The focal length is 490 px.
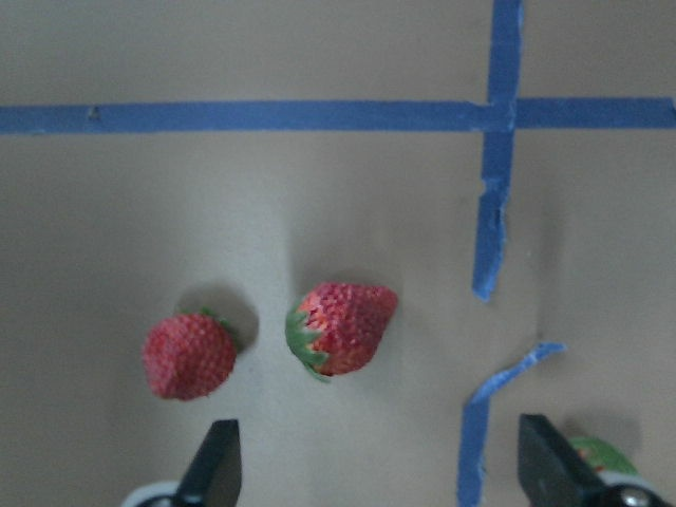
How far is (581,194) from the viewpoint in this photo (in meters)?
0.16

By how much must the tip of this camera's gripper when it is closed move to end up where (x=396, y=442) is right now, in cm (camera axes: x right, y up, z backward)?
(1.0, -1.4, -2.7)

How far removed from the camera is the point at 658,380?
17.5 centimetres

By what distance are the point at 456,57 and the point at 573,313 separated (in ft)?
0.32

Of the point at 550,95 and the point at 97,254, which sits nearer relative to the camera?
the point at 550,95

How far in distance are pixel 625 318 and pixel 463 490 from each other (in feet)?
0.29

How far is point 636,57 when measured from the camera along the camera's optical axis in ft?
0.50

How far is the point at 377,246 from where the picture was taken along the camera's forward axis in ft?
0.56

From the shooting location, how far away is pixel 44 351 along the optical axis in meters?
0.19

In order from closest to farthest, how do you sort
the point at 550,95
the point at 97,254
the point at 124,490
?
the point at 550,95 → the point at 97,254 → the point at 124,490

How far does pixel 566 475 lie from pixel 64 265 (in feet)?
0.58

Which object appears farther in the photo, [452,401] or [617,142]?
[452,401]

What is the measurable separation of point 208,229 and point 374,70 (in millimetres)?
79

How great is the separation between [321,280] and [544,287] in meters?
0.08

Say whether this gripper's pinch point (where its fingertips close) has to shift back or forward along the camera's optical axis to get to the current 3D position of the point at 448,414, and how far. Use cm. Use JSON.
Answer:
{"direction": "forward", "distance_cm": 2.3}

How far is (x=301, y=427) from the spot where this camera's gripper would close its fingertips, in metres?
0.04

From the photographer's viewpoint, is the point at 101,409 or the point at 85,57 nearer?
the point at 85,57

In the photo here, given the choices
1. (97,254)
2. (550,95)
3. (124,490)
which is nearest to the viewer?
(550,95)

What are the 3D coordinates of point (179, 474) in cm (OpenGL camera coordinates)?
(-6.5, -8.9, -19.8)

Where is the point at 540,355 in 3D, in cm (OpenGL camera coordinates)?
(7.2, -3.6, -17.5)

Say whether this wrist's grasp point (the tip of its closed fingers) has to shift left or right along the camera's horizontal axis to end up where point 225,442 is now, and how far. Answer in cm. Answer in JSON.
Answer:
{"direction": "left", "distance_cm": 4.3}

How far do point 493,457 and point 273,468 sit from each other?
0.281 ft

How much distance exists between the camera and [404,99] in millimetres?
161

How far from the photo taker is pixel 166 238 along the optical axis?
177mm

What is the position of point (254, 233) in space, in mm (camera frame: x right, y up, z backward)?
(-30, 7, -174)

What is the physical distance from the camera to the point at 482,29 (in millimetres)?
155

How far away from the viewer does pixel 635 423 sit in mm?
179
